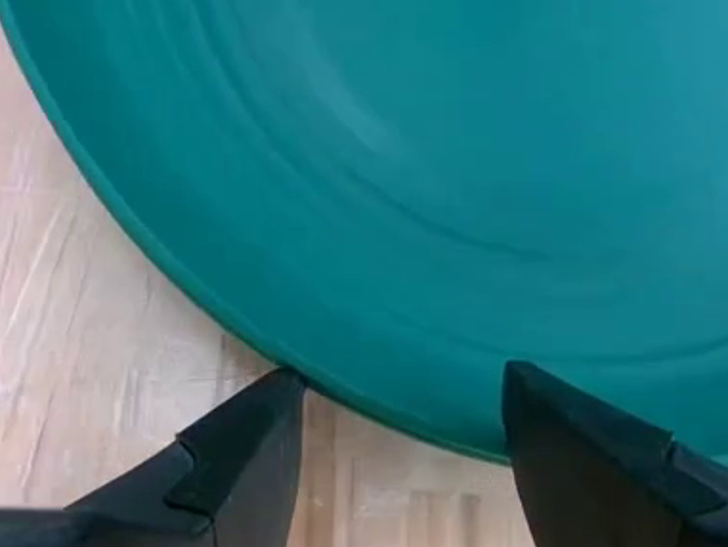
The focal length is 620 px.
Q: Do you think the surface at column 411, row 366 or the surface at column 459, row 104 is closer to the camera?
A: the surface at column 411, row 366
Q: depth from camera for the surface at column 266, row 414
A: 8.3 centimeters
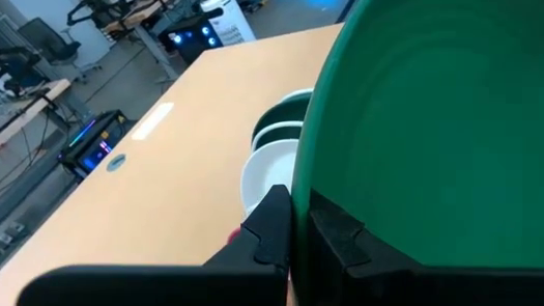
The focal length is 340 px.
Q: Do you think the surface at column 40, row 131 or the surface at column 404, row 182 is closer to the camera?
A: the surface at column 404, row 182
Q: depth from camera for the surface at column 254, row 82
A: 105.9 centimeters
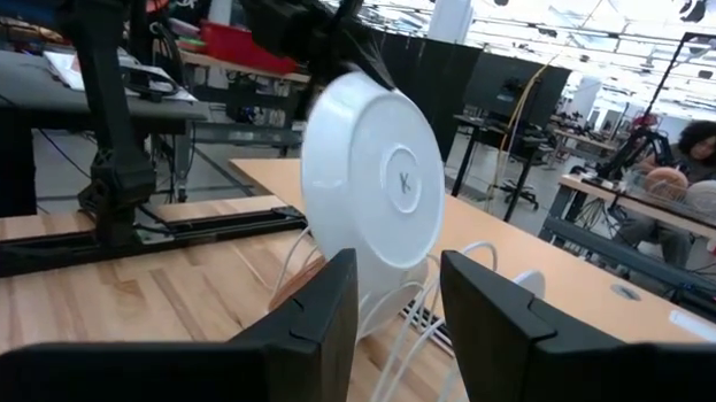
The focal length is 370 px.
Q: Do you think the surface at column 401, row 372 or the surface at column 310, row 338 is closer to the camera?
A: the surface at column 310, row 338
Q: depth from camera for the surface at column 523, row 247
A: 113.7 centimeters
